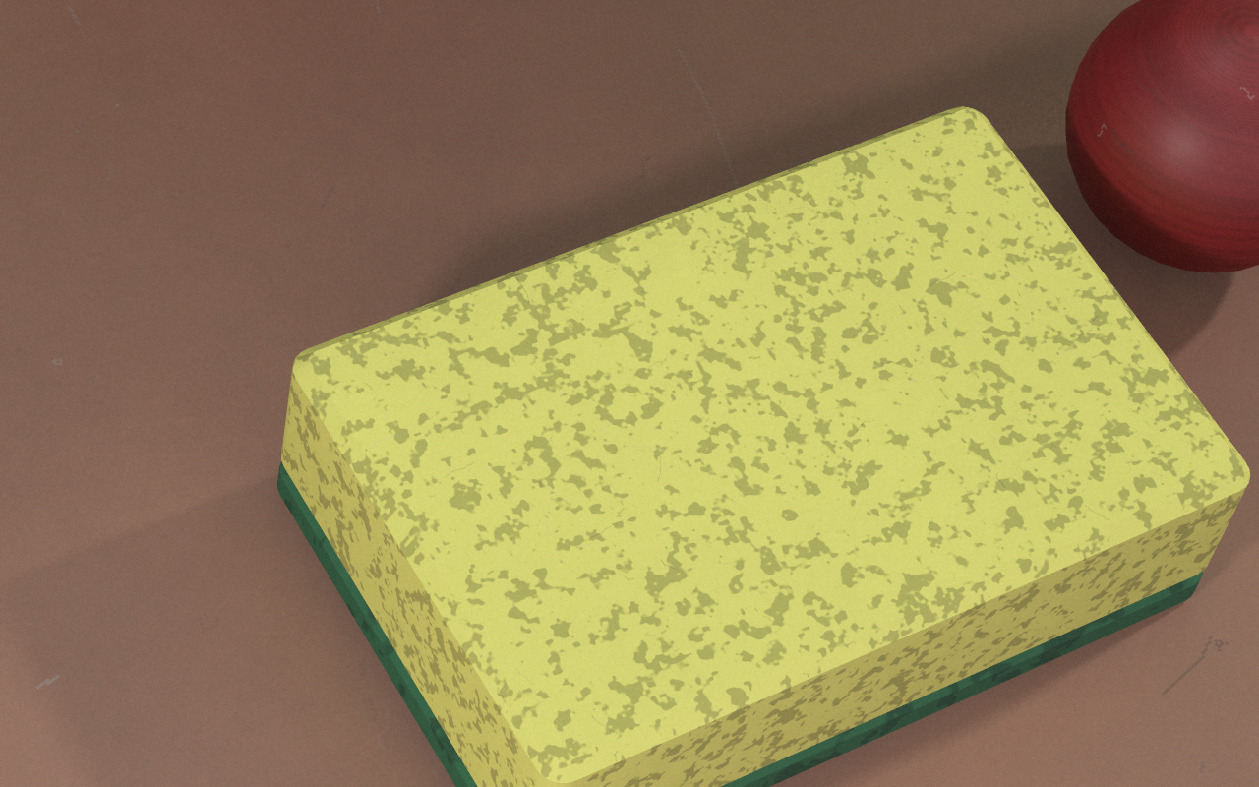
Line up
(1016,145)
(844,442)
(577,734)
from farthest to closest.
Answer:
(1016,145)
(844,442)
(577,734)

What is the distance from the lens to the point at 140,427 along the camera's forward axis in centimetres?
53.0

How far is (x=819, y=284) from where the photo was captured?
523mm

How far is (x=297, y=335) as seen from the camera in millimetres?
543

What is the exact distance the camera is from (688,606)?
0.490 meters

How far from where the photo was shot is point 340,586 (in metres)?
0.517

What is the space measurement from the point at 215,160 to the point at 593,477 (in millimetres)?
93

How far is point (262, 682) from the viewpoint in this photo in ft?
1.673

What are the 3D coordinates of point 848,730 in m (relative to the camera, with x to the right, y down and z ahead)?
(0.029, 0.045, 0.512)

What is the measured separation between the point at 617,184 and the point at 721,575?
9.3cm

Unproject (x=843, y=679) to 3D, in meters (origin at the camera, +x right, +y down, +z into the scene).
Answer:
(0.028, 0.037, 0.495)

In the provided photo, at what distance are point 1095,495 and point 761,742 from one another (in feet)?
0.184

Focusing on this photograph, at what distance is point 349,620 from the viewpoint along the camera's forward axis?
0.517 metres

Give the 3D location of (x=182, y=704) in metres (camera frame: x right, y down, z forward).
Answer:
(-0.059, 0.041, 0.506)

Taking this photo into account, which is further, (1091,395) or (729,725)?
(1091,395)

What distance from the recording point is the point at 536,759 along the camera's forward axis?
1.560ft

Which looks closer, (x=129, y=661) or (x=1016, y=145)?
(x=129, y=661)

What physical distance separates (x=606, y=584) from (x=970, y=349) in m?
0.065

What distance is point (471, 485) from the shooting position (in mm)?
496

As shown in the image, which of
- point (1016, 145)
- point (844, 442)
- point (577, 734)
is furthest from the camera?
point (1016, 145)

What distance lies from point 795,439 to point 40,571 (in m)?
0.102

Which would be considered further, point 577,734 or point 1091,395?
point 1091,395
